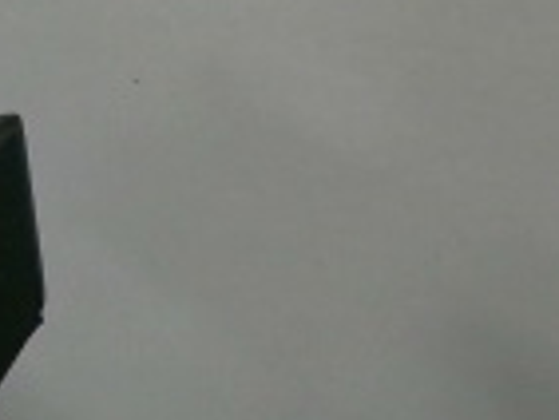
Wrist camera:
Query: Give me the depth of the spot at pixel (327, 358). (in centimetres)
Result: The camera is 16.1 centimetres from the spot at pixel (327, 358).
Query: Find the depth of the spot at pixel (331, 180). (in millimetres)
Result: The camera is 172 millimetres from the spot at pixel (331, 180).
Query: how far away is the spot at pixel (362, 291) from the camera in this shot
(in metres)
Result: 0.164 metres.
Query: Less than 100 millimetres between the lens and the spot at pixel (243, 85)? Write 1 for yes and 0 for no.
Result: 0
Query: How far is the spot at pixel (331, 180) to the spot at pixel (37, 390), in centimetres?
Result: My estimate is 6.7 centimetres.
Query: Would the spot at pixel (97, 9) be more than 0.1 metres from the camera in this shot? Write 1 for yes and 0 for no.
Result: 1
